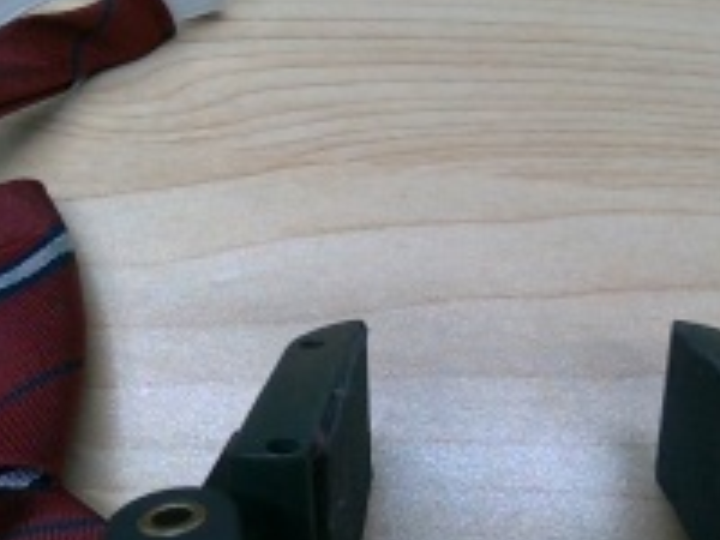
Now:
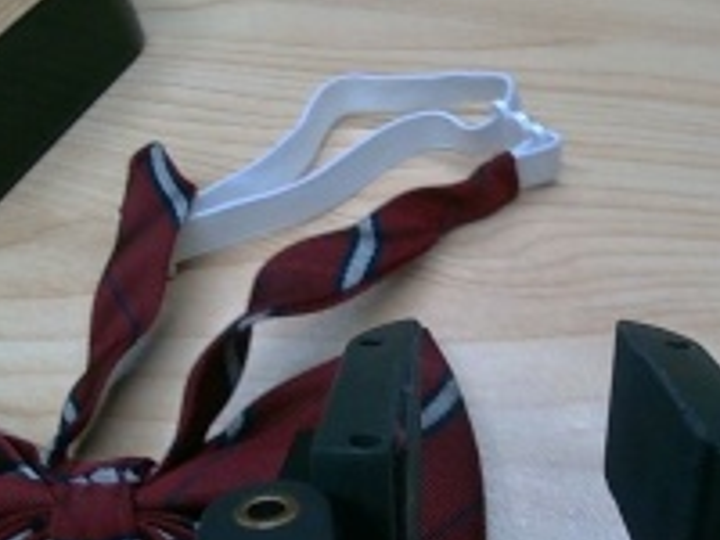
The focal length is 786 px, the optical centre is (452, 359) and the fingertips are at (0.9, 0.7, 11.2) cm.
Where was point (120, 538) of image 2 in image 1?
out of view
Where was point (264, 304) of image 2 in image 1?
out of view
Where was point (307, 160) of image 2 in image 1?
out of view
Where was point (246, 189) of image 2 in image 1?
out of view
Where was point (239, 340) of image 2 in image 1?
out of view
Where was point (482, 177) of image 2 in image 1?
[112, 2]
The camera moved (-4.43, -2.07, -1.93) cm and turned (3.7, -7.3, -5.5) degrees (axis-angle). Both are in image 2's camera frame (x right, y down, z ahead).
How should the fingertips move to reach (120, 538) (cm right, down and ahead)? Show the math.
Match in image 1: out of view, so can't triangulate
Depth by eye ~ 12.9 cm
Right of the camera = (x - centre x) * depth / focal length = (120 - 452) * 12.9 / 786 = -5.4 cm
Down from the camera = (y - centre y) * depth / focal length = (538 - 359) * 12.9 / 786 = 2.9 cm
Offset = (right, down, depth) - fingertips = (-5.4, 2.9, 12.9) - (0.9, 0.7, 11.2) = (-6.3, 2.2, 1.7) cm
Between the fingers? no
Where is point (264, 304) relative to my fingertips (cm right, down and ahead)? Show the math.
Match in image 1: out of view, so can't triangulate
Depth by eye ~ 14.7 cm
Right of the camera = (x - centre x) * depth / focal length = (264 - 452) * 14.7 / 786 = -3.5 cm
Down from the camera = (y - centre y) * depth / focal length = (304 - 359) * 14.7 / 786 = -1.0 cm
Offset = (right, down, depth) - fingertips = (-3.5, -1.0, 14.7) - (0.9, 0.7, 11.2) = (-4.4, -1.7, 3.5) cm
Between the fingers? no
